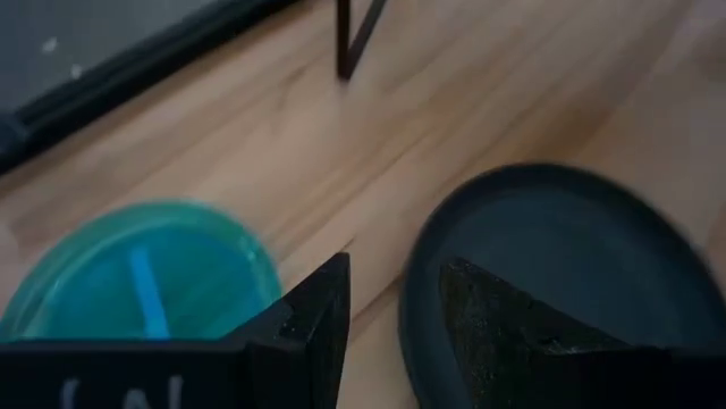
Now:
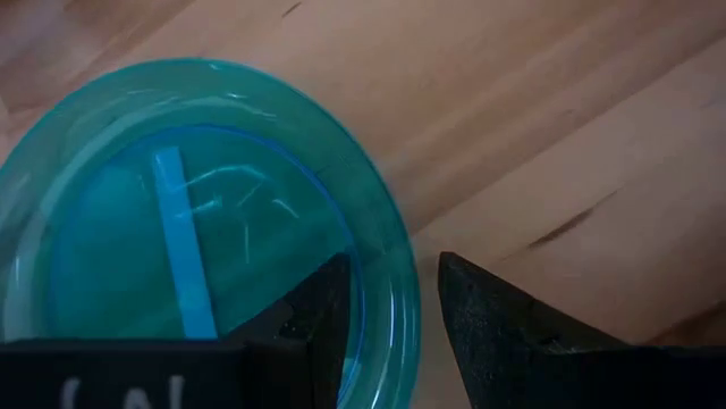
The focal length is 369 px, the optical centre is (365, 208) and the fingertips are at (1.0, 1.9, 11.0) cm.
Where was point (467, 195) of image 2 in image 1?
[303, 240]
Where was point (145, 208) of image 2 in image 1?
[123, 285]
